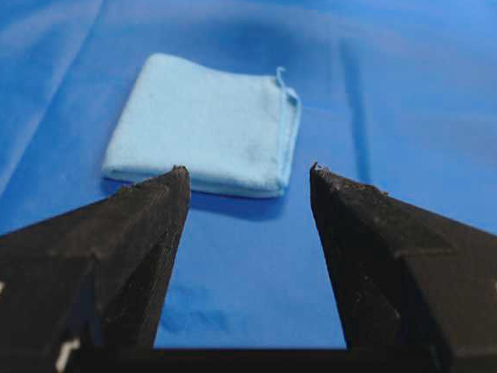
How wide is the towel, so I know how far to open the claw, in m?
About 0.156 m, judging by the image.
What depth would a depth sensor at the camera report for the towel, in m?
0.481 m.
